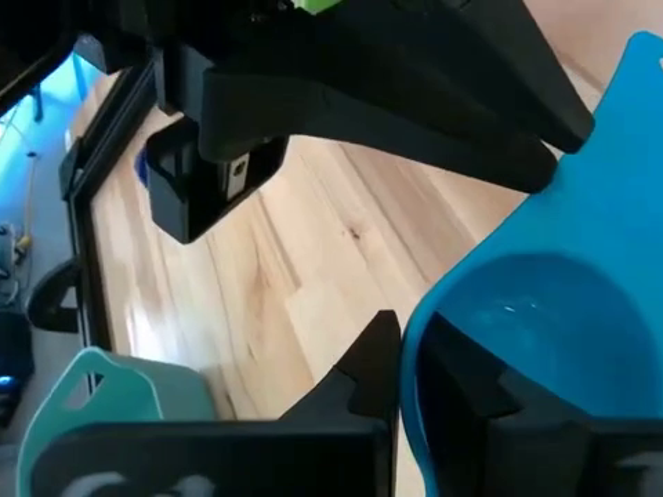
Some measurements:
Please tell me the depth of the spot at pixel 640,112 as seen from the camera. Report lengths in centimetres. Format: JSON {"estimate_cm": 12.3}
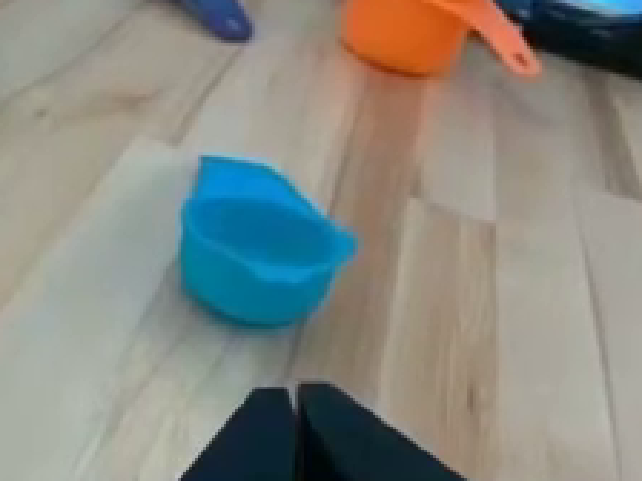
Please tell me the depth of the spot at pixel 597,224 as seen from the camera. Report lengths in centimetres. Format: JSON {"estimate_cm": 50.4}
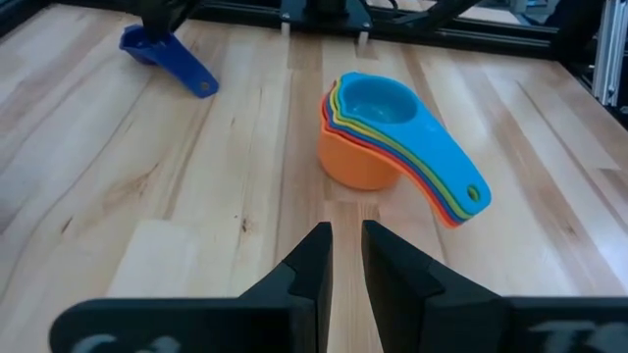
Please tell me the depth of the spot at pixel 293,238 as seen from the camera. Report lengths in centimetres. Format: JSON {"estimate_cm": 22.4}
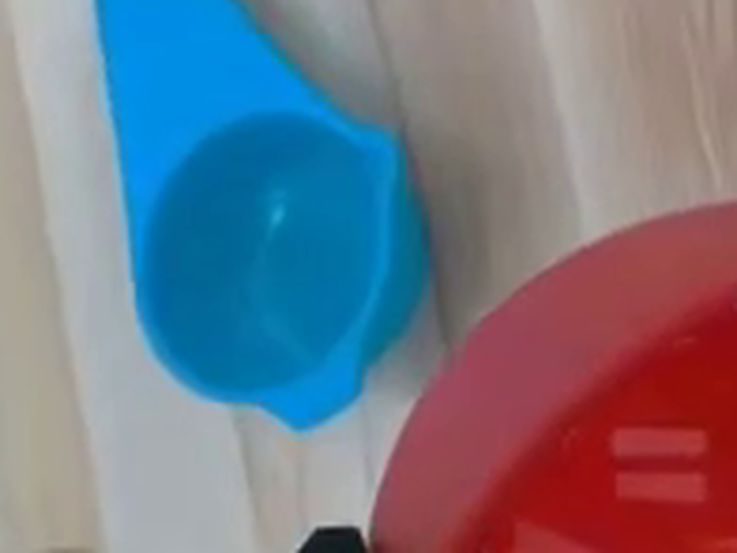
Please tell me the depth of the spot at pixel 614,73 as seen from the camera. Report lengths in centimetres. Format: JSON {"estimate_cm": 24.6}
